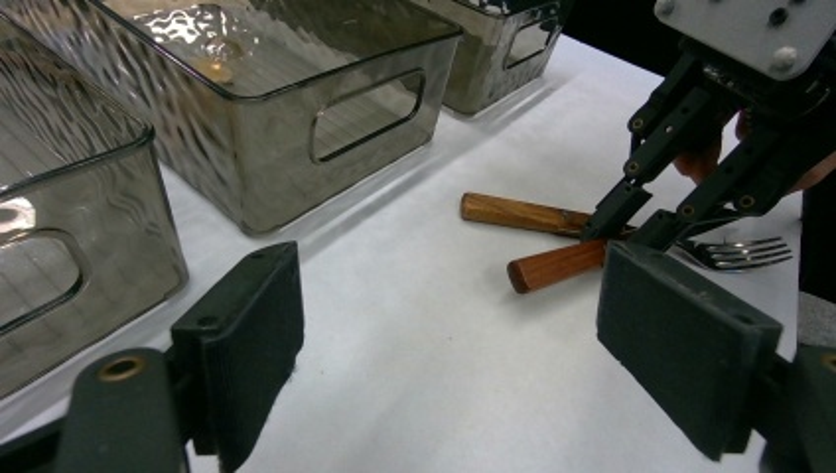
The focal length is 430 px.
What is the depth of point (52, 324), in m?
0.14
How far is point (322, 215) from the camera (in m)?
0.23
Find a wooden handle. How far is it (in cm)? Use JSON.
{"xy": [486, 209], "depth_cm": 24.5}
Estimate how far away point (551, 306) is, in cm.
21.7
